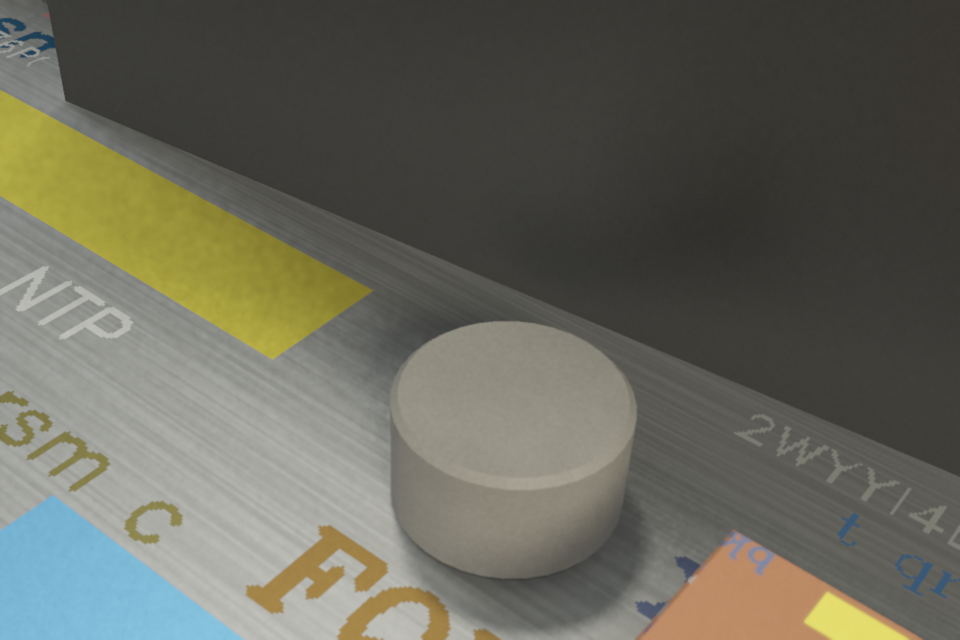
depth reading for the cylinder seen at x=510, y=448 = 20.5 cm
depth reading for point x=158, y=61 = 30.6 cm
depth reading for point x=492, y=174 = 26.5 cm
